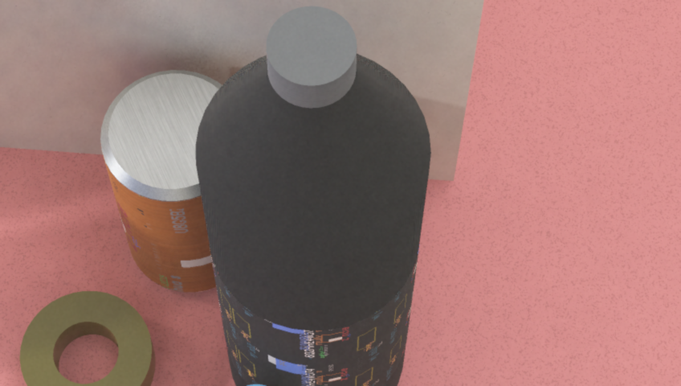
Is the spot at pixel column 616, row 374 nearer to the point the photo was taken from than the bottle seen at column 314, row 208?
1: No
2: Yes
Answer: 1
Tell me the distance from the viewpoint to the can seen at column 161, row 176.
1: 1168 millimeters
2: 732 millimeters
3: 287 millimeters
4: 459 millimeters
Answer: 2
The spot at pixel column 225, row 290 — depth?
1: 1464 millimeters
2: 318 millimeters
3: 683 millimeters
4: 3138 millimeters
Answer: 3
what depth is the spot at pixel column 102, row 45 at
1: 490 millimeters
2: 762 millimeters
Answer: 2
